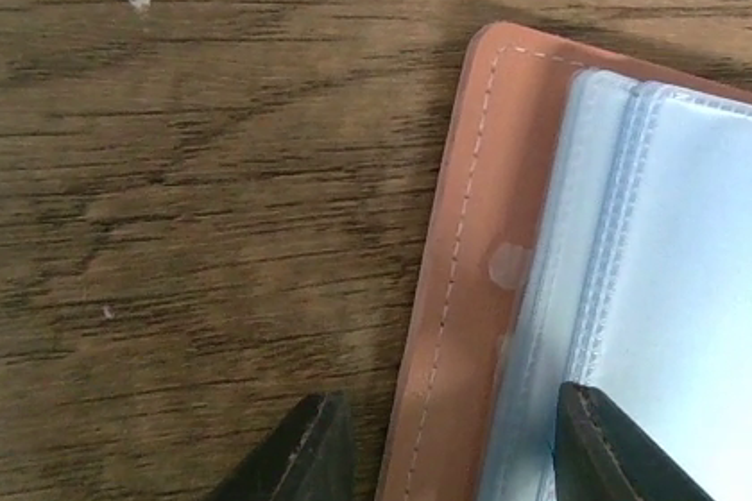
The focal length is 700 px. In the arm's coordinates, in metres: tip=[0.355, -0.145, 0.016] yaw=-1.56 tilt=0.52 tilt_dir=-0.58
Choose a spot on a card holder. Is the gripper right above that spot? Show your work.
Card holder: at (717, 281)
Where the gripper would land: (451, 426)
Offset right in the image ≈ 0.038 m
Offset up in the image ≈ 0.020 m
Image right, in the arm's axes = (cos(yaw), sin(yaw)) = (cos(-1.56), sin(-1.56)) = (0.011, -1.000)
Image up, in the arm's axes = (-sin(yaw), cos(yaw)) = (1.000, 0.011)
Move = offset right × image right + offset up × image up = 0.038 × (0.011, -1.000) + 0.020 × (1.000, 0.011) = (0.020, -0.038) m
Target = tip + move = (0.355, -0.145) + (0.020, -0.038) = (0.375, -0.183) m
Distance to move = √(0.020² + (-0.038)²) = 0.043 m
Lined up (within 0.02 m)? 0.043 ≥ 0.02, so no
